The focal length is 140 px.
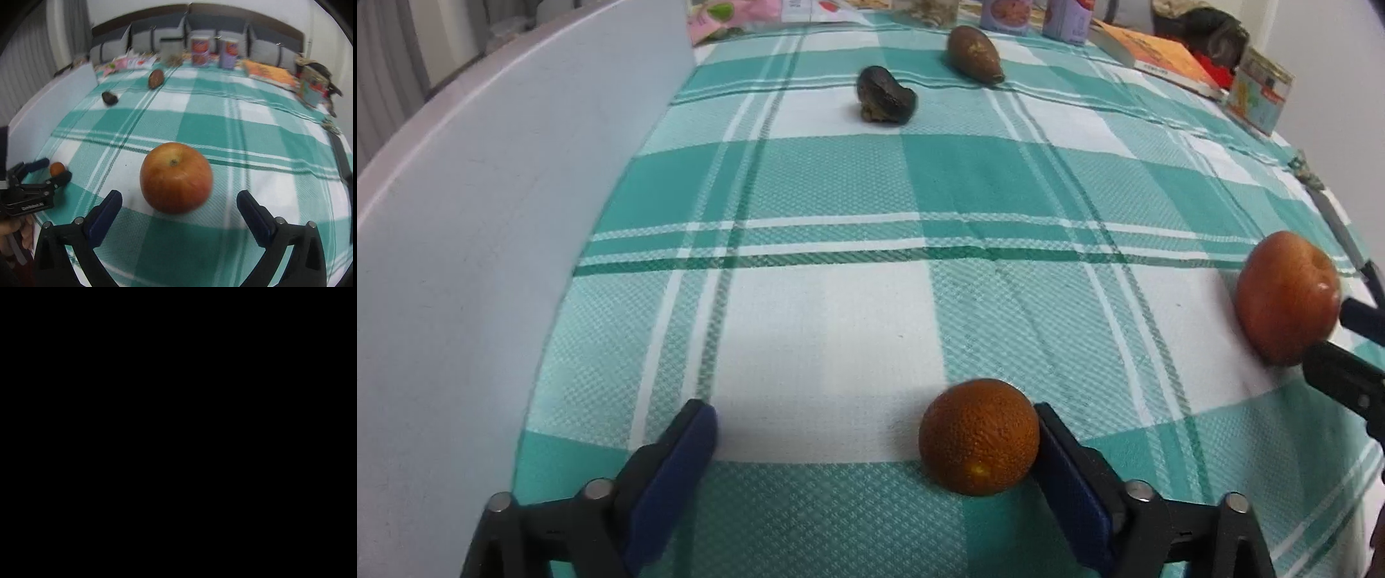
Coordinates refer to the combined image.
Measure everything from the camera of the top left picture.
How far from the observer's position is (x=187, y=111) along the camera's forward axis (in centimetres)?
23.6

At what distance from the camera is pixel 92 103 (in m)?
0.30

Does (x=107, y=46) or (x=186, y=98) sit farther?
(x=107, y=46)

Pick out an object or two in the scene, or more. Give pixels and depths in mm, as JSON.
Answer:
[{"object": "red apple", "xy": [175, 177], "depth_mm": 96}]

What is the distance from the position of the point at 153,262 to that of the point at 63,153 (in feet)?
0.80

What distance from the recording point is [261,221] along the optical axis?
0.210 ft

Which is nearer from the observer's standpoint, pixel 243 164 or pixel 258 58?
pixel 243 164

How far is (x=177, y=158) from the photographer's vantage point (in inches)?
4.24

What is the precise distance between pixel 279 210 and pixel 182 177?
12.9 cm

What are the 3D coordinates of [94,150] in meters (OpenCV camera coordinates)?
(-0.136, -0.003, 0.191)

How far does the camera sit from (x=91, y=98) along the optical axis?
0.33 m

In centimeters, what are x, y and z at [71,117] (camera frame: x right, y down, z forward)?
(-28.8, -9.2, 27.3)

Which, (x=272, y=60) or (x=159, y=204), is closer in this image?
(x=159, y=204)

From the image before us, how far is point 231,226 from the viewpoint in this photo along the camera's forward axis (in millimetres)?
116

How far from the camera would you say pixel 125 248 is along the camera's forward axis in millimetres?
105

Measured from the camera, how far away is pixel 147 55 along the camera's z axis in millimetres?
963

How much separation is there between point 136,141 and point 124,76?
1.155 ft

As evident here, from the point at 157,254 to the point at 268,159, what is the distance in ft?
0.59
